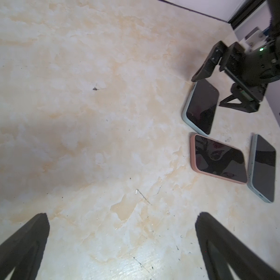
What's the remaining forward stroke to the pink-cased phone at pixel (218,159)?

About 20.9 cm.

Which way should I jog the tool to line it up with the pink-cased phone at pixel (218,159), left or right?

Right.

